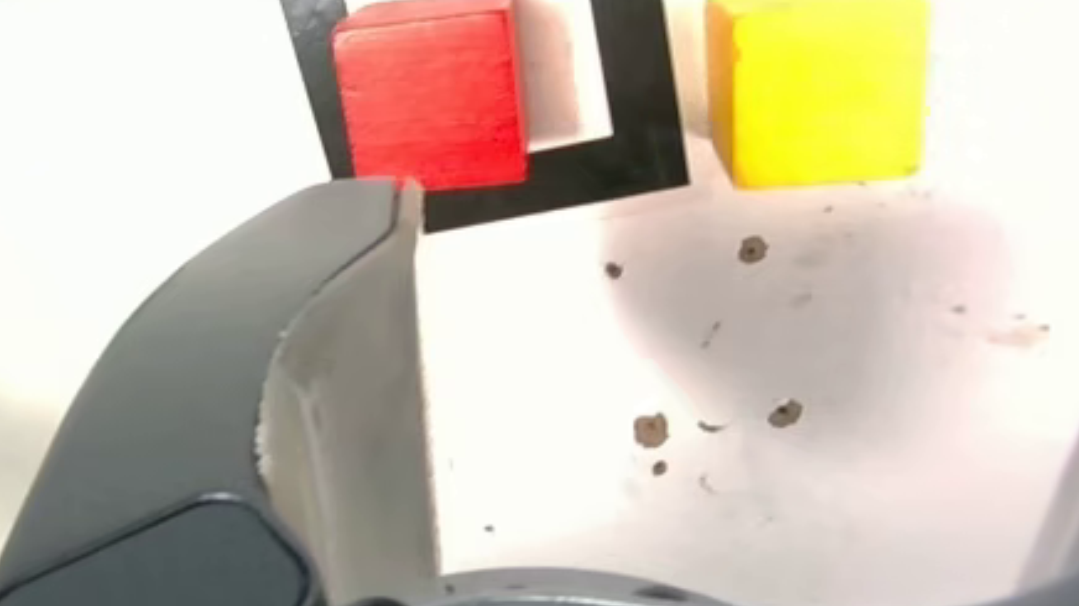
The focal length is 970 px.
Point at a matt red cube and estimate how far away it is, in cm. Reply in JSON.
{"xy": [429, 68], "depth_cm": 21.8}
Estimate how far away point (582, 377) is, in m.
0.294
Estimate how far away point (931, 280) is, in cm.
26.6
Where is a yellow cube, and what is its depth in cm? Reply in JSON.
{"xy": [815, 58], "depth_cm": 20.2}
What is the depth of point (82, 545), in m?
0.073
